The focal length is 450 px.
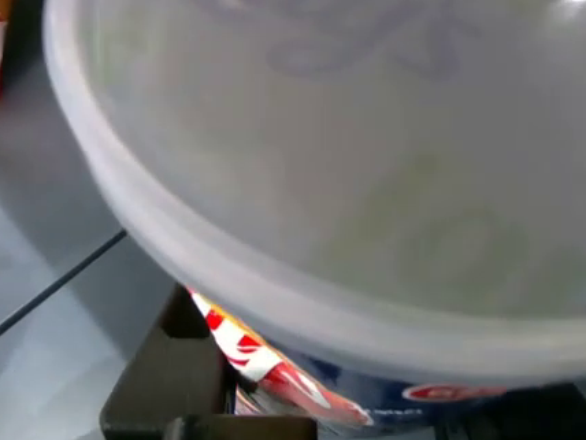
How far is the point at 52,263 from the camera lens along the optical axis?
25.1 cm

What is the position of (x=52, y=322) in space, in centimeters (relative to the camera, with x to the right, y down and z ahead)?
(-12.6, 5.4, 23.4)

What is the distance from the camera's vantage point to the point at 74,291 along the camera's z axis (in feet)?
0.797

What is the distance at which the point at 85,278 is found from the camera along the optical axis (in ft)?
0.810

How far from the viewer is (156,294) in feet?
0.793

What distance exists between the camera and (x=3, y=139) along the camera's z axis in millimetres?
298

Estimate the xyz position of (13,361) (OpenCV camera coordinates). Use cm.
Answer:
(-14.1, 7.1, 22.4)

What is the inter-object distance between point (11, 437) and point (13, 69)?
0.846 feet

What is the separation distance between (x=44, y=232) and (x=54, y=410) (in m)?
0.102

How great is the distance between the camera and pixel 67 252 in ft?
0.836

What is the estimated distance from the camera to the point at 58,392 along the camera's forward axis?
0.711 feet

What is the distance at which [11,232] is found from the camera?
26.2 cm

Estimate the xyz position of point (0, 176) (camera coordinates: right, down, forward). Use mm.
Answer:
(-186, -28, 283)

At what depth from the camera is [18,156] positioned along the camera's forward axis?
29.1 centimetres
